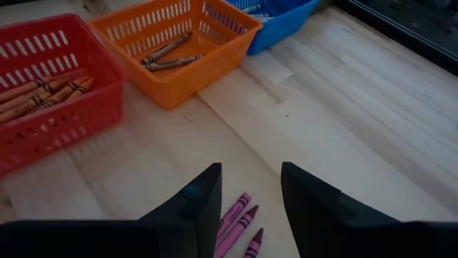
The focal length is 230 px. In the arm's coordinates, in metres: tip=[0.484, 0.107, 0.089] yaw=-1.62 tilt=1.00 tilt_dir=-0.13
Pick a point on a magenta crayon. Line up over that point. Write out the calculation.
Magenta crayon: at (226, 244)
Where the gripper would land: (229, 223)
Gap right in the picture ≈ -0.003 m
Gap up in the picture ≈ -0.015 m
Picture right, in the arm's axes = (cos(yaw), sin(yaw)) = (cos(-1.62), sin(-1.62)) = (-0.049, -0.999)
Picture up, in the arm's axes = (-sin(yaw), cos(yaw)) = (0.999, -0.049)
Move = gap right × picture right + gap up × picture up = -0.003 × (-0.049, -0.999) + (-0.015) × (0.999, -0.049) = (-0.015, 0.004) m
Goal = tip + move = (0.484, 0.107) + (-0.015, 0.004) = (0.469, 0.111) m
Distance to move = √((-0.015)² + 0.004²) = 0.016 m
Already lined up (within 0.02 m)? 0.016 < 0.02, so yes
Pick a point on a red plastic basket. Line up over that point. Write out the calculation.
Red plastic basket: at (51, 46)
Where the gripper would land: (229, 223)
Gap right in the picture ≈ -0.182 m
Gap up in the picture ≈ 0.149 m
Picture right, in the arm's axes = (cos(yaw), sin(yaw)) = (cos(-1.62), sin(-1.62)) = (-0.049, -0.999)
Picture up, in the arm's axes = (-sin(yaw), cos(yaw)) = (0.999, -0.049)
Move = gap right × picture right + gap up × picture up = -0.182 × (-0.049, -0.999) + 0.149 × (0.999, -0.049) = (0.158, 0.175) m
Goal = tip + move = (0.484, 0.107) + (0.158, 0.175) = (0.642, 0.282) m
Distance to move = √(0.158² + 0.175²) = 0.236 m
Already lined up (within 0.02 m)? 0.236 ≥ 0.02, so no
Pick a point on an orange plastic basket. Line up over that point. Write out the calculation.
Orange plastic basket: at (139, 29)
Where the gripper would land: (229, 223)
Gap right in the picture ≈ -0.110 m
Gap up in the picture ≈ 0.199 m
Picture right, in the arm's axes = (cos(yaw), sin(yaw)) = (cos(-1.62), sin(-1.62)) = (-0.049, -0.999)
Picture up, in the arm's axes = (-sin(yaw), cos(yaw)) = (0.999, -0.049)
Move = gap right × picture right + gap up × picture up = -0.110 × (-0.049, -0.999) + 0.199 × (0.999, -0.049) = (0.204, 0.100) m
Goal = tip + move = (0.484, 0.107) + (0.204, 0.100) = (0.688, 0.207) m
Distance to move = √(0.204² + 0.100²) = 0.227 m
Already lined up (within 0.02 m)? 0.227 ≥ 0.02, so no
